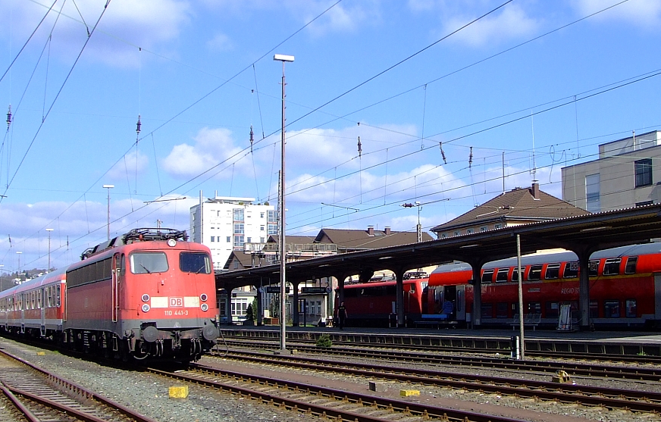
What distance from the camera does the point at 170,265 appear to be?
67.9 feet

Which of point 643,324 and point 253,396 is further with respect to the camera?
point 643,324

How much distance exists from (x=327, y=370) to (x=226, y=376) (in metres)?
2.75

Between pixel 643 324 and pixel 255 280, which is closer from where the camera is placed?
pixel 643 324

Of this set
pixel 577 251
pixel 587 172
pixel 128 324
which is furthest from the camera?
pixel 587 172

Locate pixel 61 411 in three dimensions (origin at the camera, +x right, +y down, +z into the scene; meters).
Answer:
(-4.71, 3.51, 13.61)

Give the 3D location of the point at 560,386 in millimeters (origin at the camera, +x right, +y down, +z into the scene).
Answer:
(4415, 3361, 14902)

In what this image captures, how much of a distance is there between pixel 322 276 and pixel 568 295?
745 inches

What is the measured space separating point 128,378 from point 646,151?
5229 cm

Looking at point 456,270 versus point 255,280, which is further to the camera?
point 255,280

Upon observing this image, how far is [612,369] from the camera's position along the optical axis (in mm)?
18972

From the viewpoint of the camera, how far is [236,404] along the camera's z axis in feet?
47.3

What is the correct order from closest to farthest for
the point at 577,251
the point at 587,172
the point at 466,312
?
1. the point at 577,251
2. the point at 466,312
3. the point at 587,172

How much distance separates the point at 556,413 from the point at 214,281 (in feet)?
37.9

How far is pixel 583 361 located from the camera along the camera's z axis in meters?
22.5

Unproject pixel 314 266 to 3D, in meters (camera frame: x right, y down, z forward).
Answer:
(-0.92, 3.12, 43.74)

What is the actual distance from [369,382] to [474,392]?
284 cm

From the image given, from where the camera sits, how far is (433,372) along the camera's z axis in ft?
60.7

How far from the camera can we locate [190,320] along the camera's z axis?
803 inches

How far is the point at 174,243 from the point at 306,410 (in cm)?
898

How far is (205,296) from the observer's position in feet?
68.6

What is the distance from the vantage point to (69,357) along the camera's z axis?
91.4 feet

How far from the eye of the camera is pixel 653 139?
2519 inches
